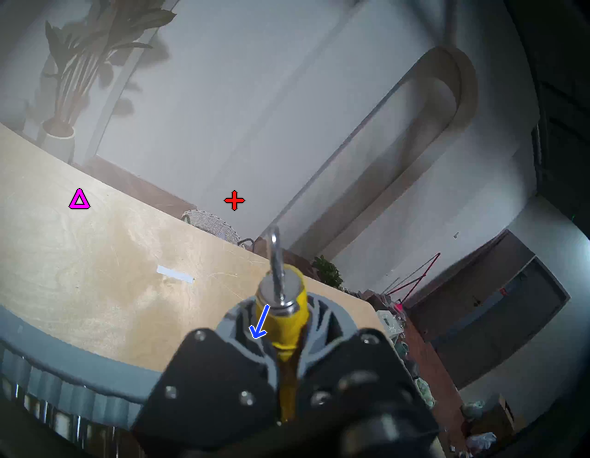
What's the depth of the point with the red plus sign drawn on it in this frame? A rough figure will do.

1.59 metres

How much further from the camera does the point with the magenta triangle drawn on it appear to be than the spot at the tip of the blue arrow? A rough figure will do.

0.14 metres

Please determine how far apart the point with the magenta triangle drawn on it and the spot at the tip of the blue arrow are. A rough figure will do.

0.29 metres

